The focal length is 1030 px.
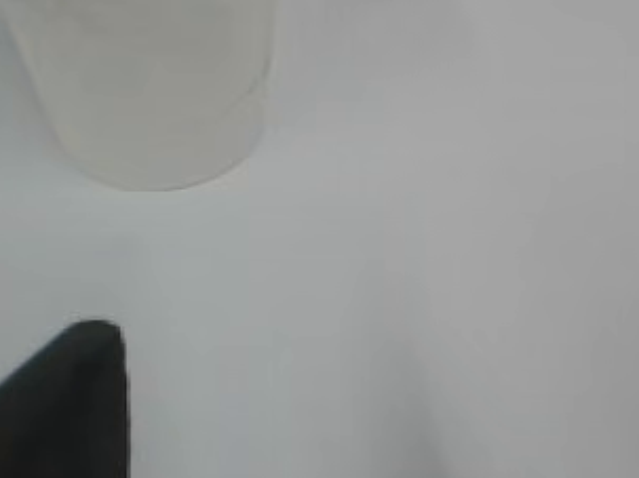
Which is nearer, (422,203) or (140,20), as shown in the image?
(140,20)

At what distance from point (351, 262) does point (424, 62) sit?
0.235 ft

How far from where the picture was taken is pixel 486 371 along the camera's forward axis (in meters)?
0.214

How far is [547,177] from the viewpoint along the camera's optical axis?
24.9cm

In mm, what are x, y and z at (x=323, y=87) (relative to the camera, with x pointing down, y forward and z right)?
(-40, 269, 1)

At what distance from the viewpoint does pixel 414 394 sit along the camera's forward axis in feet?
0.692

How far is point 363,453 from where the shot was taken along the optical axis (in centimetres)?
20.3

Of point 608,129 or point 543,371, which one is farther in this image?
point 608,129

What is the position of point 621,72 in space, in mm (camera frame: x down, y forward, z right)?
(-45, 273, 81)

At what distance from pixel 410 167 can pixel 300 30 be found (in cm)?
5.8

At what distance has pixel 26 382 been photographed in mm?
102

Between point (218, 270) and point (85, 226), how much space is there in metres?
0.033

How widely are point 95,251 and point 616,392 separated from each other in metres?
0.115

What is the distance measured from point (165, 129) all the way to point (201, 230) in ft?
0.082

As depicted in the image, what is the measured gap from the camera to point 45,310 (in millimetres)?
223

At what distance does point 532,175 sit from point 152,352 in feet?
0.324

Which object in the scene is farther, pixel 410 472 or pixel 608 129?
pixel 608 129

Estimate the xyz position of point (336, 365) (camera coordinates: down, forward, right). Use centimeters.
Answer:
(2.5, 21.5, 0.4)

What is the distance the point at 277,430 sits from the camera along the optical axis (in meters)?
0.206

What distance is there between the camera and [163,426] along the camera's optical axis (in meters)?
0.207

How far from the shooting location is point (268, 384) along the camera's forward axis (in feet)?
0.697
